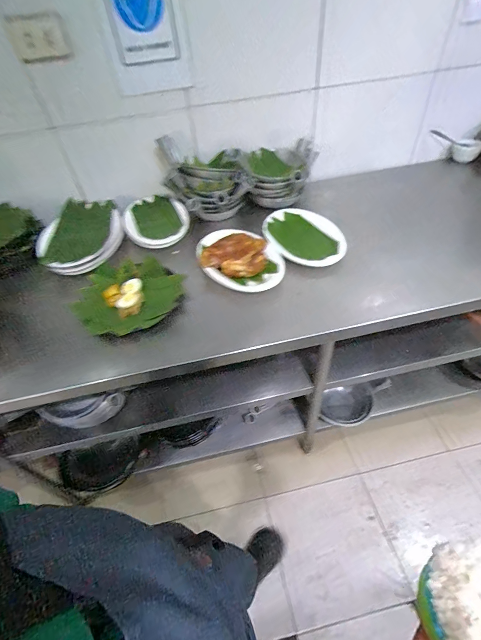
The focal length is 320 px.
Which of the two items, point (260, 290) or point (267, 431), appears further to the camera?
point (267, 431)

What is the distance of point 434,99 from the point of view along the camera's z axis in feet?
3.864

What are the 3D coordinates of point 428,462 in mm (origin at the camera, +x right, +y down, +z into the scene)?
(817, 621, 1398)

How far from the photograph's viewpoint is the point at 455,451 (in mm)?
1423

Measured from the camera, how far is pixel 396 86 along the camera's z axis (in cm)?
113.0

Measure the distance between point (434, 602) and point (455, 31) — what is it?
1.488 metres

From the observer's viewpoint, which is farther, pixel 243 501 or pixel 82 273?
pixel 243 501

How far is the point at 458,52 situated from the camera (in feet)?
3.579

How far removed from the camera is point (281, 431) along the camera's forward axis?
1281 millimetres

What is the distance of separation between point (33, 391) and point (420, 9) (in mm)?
1537

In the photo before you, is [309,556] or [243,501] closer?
[309,556]

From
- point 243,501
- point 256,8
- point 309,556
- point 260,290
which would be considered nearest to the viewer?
point 260,290

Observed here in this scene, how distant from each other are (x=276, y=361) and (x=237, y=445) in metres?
0.466

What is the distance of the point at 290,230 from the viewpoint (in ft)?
3.465

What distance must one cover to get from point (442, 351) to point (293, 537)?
2.894 ft

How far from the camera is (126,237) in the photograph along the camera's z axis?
40.24 inches

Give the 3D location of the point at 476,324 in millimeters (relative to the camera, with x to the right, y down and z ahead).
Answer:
(780, 15, 1059)

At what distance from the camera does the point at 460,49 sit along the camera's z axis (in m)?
1.084

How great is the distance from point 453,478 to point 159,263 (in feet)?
4.800

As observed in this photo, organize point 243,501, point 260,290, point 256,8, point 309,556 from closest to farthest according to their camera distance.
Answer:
1. point 260,290
2. point 256,8
3. point 309,556
4. point 243,501

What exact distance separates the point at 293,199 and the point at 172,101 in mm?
496

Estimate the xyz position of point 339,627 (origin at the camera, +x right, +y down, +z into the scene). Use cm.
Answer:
(32.5, 100.9, 105.1)

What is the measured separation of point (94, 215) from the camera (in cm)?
113.2
